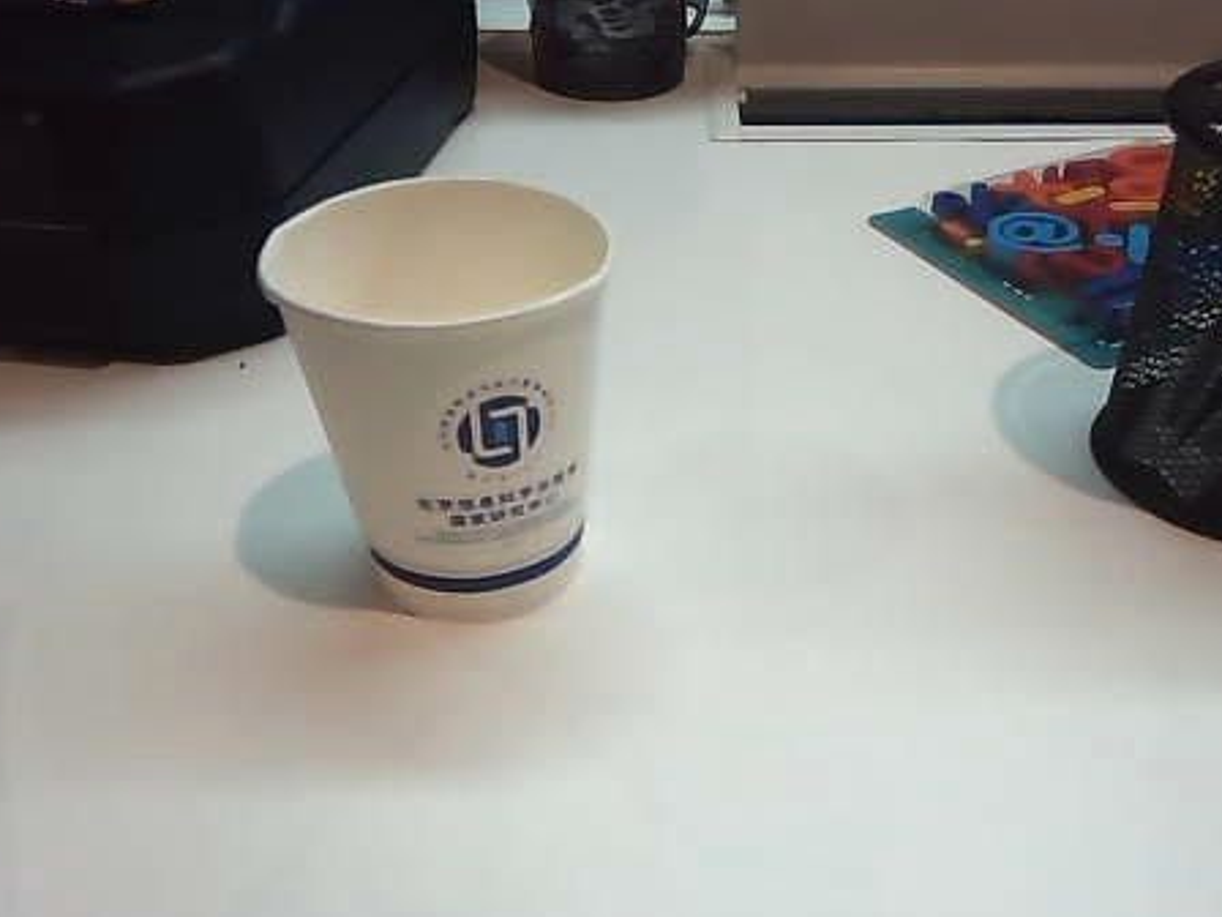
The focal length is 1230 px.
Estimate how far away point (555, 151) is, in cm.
53.8
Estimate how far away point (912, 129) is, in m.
0.56
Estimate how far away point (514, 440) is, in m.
0.27
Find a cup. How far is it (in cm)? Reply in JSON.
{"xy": [402, 364], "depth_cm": 24.6}
